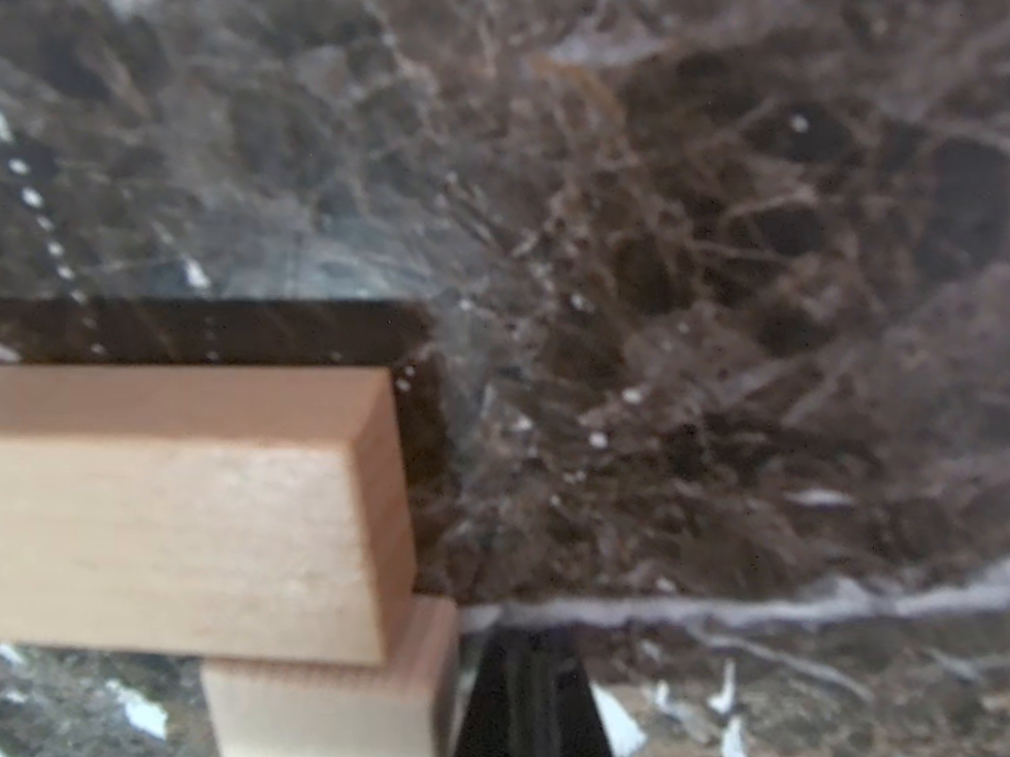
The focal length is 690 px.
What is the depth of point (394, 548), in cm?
8.1
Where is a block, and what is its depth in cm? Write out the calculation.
Location: (164, 509)
Opposite edges: (6, 640), (8, 366)
Size in pixels = √((8 − 6)² + (640 − 366)²) = 274 px
Physical size ≈ 3.1 cm
Depth = focal length × physical size ÷ size in pixels = 690 × 3.1 ÷ 274 = 7.8 cm
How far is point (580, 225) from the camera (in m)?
0.072
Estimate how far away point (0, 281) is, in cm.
8.3
